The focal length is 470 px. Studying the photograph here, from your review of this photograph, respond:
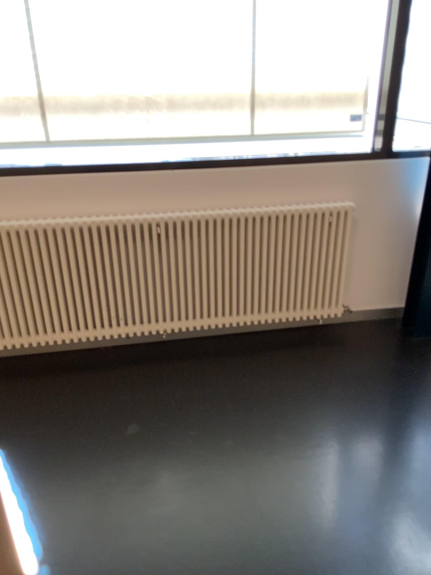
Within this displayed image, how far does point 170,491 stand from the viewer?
1921 millimetres

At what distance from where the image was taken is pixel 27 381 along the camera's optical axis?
265 cm

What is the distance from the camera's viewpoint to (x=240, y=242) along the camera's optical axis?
9.11 feet

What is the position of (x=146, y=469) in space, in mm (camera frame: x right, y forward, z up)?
(-297, 2035, -815)

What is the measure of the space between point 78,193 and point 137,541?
1.74m

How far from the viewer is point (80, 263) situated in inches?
104

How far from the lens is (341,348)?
2.94 m

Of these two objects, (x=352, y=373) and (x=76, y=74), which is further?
(x=352, y=373)

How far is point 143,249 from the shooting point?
2.73m

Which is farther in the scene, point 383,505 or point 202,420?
point 202,420

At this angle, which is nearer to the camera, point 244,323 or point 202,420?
point 202,420

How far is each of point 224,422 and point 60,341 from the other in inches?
44.8

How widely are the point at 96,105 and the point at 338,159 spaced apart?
1.40 m

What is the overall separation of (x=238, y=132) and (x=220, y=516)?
2.04 metres

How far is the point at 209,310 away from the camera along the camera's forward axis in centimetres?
292

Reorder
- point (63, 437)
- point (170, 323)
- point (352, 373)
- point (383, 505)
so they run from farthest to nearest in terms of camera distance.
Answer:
1. point (170, 323)
2. point (352, 373)
3. point (63, 437)
4. point (383, 505)

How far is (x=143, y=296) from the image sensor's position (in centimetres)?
283

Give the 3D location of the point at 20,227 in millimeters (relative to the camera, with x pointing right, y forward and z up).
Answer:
(-1023, 2473, 286)

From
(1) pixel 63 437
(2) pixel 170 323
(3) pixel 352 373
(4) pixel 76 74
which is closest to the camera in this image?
(1) pixel 63 437

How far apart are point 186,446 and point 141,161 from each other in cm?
152

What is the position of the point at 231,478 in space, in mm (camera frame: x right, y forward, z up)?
(70, 1977, -830)

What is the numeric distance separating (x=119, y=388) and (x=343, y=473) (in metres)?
1.25

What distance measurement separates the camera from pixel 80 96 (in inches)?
98.9
